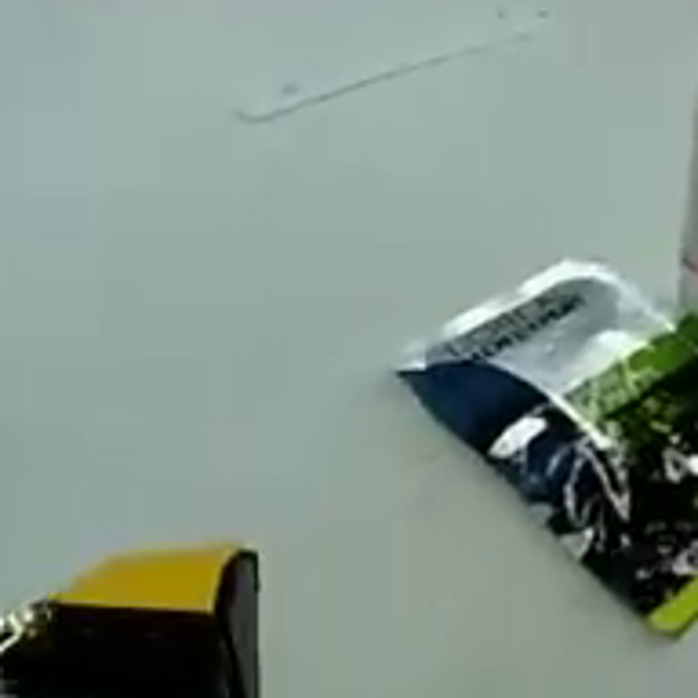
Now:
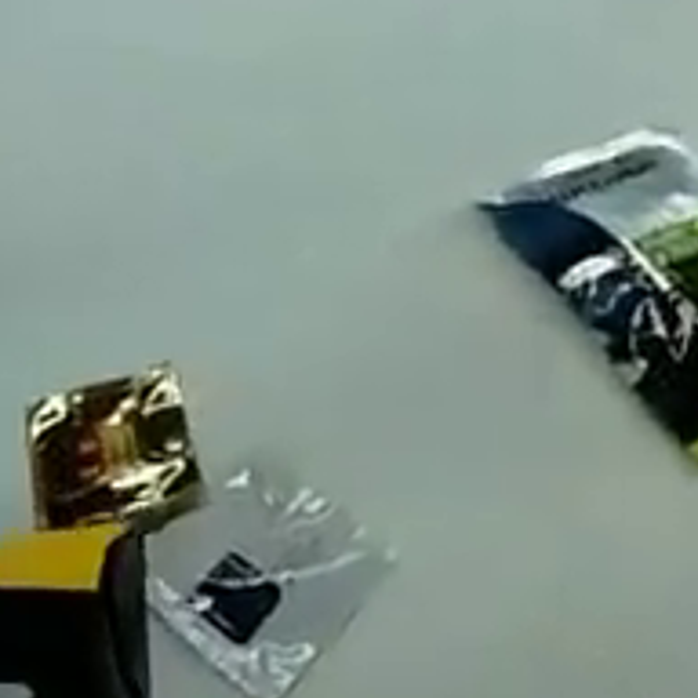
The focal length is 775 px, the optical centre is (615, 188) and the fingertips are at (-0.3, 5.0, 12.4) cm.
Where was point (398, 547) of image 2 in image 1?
out of view
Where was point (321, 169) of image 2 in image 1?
[237, 338]
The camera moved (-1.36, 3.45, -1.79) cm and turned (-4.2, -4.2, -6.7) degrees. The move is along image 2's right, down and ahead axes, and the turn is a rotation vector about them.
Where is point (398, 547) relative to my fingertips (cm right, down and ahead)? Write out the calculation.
In image 1: out of view, so can't triangulate
Depth by eye ≈ 20.3 cm
Right of the camera ≈ -6.4 cm
Down from the camera ≈ 10.5 cm
From the fingertips = (right, down, depth) − fingertips = (-6.4, 10.5, 20.3) − (-0.3, 5.0, 12.4) = (-6.1, 5.5, 7.9) cm
Between the fingers? no
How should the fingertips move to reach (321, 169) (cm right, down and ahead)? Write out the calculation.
In image 1: (237, 338)
Lens distortion: too large to triangulate
Depth by eye ≈ 33.8 cm
Right of the camera ≈ -13.5 cm
Down from the camera ≈ -0.9 cm
From the fingertips = (right, down, depth) − fingertips = (-13.5, -0.9, 33.8) − (-0.3, 5.0, 12.4) = (-13.2, -5.9, 21.4) cm
Between the fingers? no
